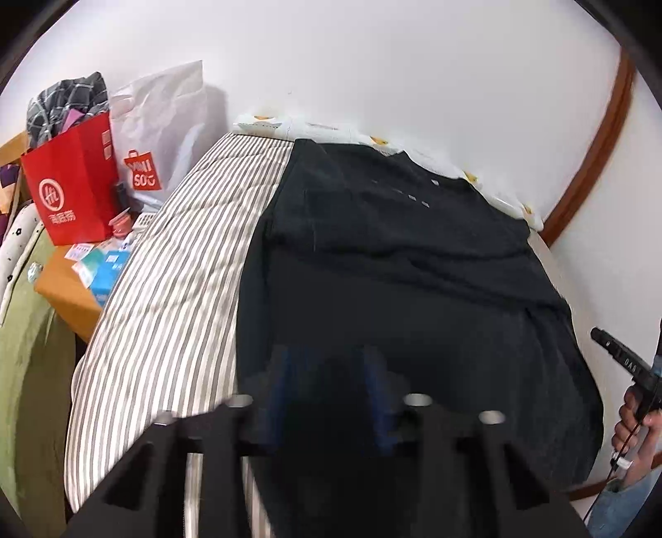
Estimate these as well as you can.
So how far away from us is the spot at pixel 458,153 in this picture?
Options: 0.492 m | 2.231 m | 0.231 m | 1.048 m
0.492 m
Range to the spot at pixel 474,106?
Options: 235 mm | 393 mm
393 mm
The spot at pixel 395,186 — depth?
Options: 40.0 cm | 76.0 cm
40.0 cm
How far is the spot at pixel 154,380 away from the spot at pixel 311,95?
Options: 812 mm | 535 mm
535 mm
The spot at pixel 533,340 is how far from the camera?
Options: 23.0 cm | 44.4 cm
23.0 cm
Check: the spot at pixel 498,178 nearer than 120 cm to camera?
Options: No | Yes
Yes
